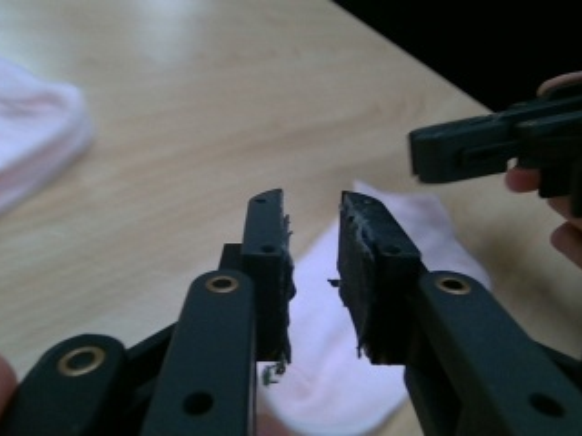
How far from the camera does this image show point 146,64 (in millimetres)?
272

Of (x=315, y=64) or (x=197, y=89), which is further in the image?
(x=315, y=64)

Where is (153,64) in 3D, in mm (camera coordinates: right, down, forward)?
(-98, -109, 275)

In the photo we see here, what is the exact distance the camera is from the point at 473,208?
30.8cm

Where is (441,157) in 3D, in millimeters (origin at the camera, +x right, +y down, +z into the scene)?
(68, -28, 183)

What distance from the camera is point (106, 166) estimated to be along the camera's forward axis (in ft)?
0.629

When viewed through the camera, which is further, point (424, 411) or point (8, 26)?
point (8, 26)

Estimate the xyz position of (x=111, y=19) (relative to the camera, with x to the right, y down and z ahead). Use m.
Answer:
(-0.139, -0.155, 0.299)

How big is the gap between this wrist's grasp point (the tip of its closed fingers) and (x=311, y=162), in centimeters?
15.8

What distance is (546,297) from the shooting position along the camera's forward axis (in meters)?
0.261

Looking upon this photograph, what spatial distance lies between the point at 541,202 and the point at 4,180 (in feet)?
1.317

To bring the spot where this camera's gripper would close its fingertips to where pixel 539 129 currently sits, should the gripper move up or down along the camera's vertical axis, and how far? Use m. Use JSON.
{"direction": "up", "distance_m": 0.040}

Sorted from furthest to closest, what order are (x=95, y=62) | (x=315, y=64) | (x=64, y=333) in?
(x=315, y=64) > (x=95, y=62) > (x=64, y=333)

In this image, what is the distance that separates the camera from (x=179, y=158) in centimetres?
21.6

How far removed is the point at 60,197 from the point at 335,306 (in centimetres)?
13.3

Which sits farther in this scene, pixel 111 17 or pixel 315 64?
pixel 315 64

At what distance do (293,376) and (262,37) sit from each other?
1.112 feet

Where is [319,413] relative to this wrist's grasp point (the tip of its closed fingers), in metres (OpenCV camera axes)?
(0.006, 0.071, 0.035)

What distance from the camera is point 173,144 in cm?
22.3

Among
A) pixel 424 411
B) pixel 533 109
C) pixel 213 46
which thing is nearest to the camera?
pixel 424 411

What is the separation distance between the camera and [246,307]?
66 mm

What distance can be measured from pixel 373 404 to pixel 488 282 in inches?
5.10

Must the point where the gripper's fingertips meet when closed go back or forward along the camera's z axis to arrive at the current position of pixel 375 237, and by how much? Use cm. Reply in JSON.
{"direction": "back", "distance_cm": 2.9}

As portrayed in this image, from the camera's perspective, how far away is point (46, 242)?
0.152 metres

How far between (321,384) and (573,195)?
0.145m

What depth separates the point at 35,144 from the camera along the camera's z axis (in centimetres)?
16.0

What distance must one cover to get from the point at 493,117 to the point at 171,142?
16.7cm
